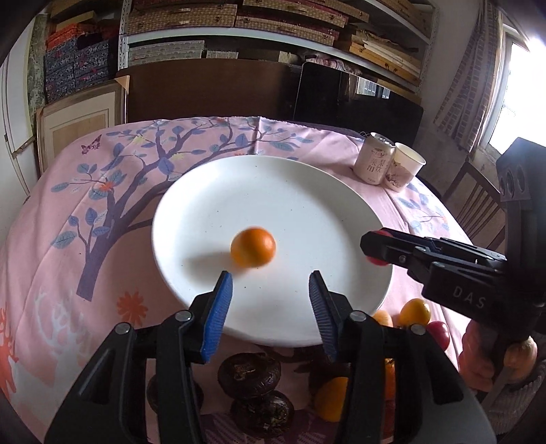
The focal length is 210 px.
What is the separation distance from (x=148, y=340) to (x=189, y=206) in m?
0.175

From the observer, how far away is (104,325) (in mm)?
127

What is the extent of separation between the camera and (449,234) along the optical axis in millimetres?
292

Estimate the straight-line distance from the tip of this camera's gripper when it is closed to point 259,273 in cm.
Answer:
6.7

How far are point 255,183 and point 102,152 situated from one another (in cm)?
32.6

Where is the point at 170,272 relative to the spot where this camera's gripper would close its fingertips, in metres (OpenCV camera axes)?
(-0.077, 0.002, 0.017)

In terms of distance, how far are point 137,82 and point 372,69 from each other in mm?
1304

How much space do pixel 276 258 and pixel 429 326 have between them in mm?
183

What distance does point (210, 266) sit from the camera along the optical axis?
0.187m

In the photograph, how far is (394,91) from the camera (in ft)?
3.189

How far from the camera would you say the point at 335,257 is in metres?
0.224

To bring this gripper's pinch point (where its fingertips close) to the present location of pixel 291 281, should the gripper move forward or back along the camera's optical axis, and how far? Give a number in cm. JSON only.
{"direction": "forward", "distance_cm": 6.4}

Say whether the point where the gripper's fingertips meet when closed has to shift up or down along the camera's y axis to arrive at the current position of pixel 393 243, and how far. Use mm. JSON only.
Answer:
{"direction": "up", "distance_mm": 22}

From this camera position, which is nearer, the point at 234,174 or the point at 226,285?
the point at 226,285

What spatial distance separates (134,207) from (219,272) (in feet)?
0.476

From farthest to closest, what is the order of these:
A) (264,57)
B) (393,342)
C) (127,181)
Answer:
(264,57), (127,181), (393,342)

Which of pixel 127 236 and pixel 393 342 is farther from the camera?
pixel 127 236

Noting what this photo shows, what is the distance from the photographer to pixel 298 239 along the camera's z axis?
0.234 meters

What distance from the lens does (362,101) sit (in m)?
0.949

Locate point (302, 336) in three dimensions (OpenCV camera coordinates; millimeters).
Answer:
(23, 78, 132)

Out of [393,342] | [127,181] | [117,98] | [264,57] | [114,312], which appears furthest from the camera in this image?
[264,57]

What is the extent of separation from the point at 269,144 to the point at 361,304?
0.330 m

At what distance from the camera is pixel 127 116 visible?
748mm

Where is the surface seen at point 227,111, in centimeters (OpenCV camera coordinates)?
(-21.5, -57.1, 93.1)

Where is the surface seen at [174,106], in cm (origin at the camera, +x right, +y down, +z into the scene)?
(-47.0, -57.9, 83.2)

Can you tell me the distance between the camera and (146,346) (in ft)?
0.204

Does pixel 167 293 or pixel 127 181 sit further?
pixel 127 181
